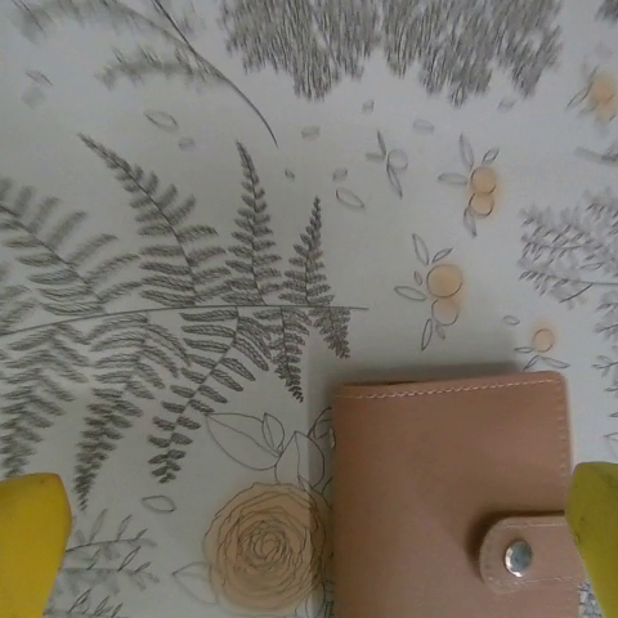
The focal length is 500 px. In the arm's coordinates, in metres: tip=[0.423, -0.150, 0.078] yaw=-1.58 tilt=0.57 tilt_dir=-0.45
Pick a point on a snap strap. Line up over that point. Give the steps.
Snap strap: pixel (522, 552)
Spot straight below the gripper: (263, 436)
Error right in the picture: about 0.071 m
Error up in the picture: about -0.034 m
Picture right, in the arm's axes = (cos(yaw), sin(yaw)) = (cos(-1.58), sin(-1.58)) = (-0.009, -1.000)
Picture up, in the arm's axes = (-sin(yaw), cos(yaw)) = (1.000, -0.009)
Move = error right * picture right + error up * picture up = 0.071 * (-0.009, -1.000) + (-0.034) * (1.000, -0.009) = (-0.035, -0.071) m
Goal = tip + move = (0.423, -0.150) + (-0.035, -0.071) = (0.388, -0.221) m
Distance to move = sqrt((-0.035)^2 + (-0.071)^2) = 0.079 m
Already lined up (within 0.02 m)? 0.079 >= 0.02, so no
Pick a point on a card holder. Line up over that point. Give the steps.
Card holder: pixel (451, 496)
Spot straight below the gripper: (263, 436)
Error right in the picture: about 0.051 m
Error up in the picture: about -0.018 m
Picture right, in the arm's axes = (cos(yaw), sin(yaw)) = (cos(-1.58), sin(-1.58)) = (-0.009, -1.000)
Picture up, in the arm's axes = (-sin(yaw), cos(yaw)) = (1.000, -0.009)
Move = error right * picture right + error up * picture up = 0.051 * (-0.009, -1.000) + (-0.018) * (1.000, -0.009) = (-0.018, -0.051) m
Goal = tip + move = (0.423, -0.150) + (-0.018, -0.051) = (0.405, -0.201) m
Distance to move = sqrt((-0.018)^2 + (-0.051)^2) = 0.054 m
Already lined up (within 0.02 m)? 0.054 >= 0.02, so no
